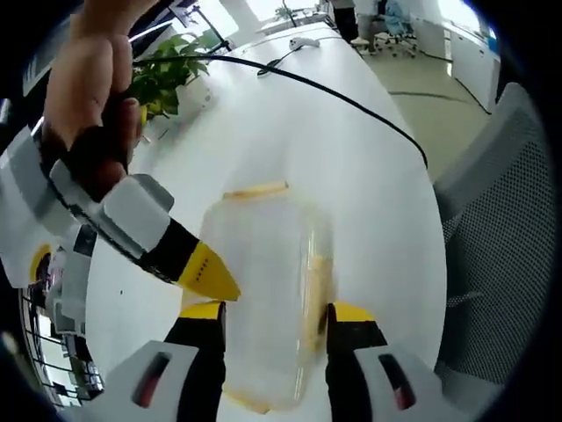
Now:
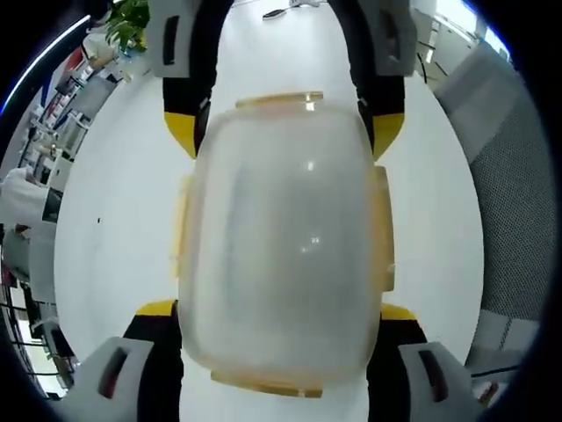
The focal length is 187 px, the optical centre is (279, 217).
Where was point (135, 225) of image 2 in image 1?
[145, 310]
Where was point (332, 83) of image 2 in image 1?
[286, 208]
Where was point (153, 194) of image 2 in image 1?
[154, 294]
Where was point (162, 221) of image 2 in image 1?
[160, 319]
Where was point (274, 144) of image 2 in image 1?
hidden
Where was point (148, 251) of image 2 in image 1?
[153, 333]
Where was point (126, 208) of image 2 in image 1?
[139, 293]
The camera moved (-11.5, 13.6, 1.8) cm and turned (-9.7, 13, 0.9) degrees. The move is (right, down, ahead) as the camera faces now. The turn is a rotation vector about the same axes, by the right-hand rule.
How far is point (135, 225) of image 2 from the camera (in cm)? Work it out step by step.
Match in image 1: (145, 310)
Lens distortion: too large to triangulate
Depth by eye ≈ 20.6 cm
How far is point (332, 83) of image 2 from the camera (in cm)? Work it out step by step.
Match in image 1: (286, 208)
Lens distortion: too large to triangulate
Depth by eye ≈ 20.0 cm
